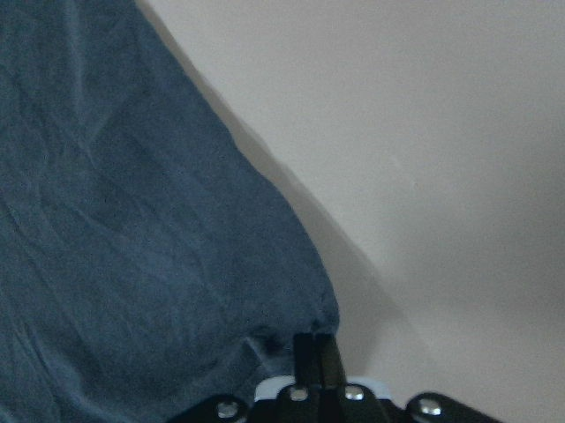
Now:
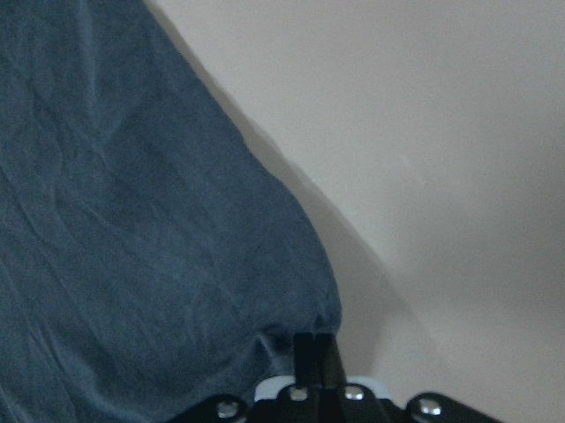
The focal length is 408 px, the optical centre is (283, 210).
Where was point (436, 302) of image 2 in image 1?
[427, 304]
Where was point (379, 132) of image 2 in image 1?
[370, 132]
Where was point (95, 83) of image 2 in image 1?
[83, 82]
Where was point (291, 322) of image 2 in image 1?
[281, 324]
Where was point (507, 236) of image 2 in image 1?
[499, 238]
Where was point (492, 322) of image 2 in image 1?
[483, 325]
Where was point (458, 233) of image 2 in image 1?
[450, 234]
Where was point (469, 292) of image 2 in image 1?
[460, 294]
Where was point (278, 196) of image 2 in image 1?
[268, 198]
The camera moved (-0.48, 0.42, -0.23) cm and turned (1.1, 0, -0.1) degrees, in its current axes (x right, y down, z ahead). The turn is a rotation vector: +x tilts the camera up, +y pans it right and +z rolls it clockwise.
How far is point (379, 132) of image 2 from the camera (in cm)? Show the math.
Match in image 1: (370, 132)
Lens distortion: small
Without the rotation = (370, 132) rotated by (-1.1, 0, 0.1) degrees = (370, 140)
Parallax in x = 370 − 379 = -9 px, too small to triangulate
Depth ≈ 18.8 cm
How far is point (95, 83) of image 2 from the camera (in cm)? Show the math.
Match in image 1: (83, 82)
Lens distortion: small
Without the rotation = (83, 82) rotated by (-1.1, 0, 0.1) degrees = (84, 90)
Parallax in x = 84 − 95 = -11 px
Pixels from centre = 84 − 283 = -199 px
Depth = (focal length × move right − pixels from centre × move ahead) ÷ parallax = (408 × (-0.48) − (-199) × (-0.23)) ÷ (-11) = (-195.84 − 45.77) ÷ (-11) = -241.61 ÷ (-11) = 22.0 cm
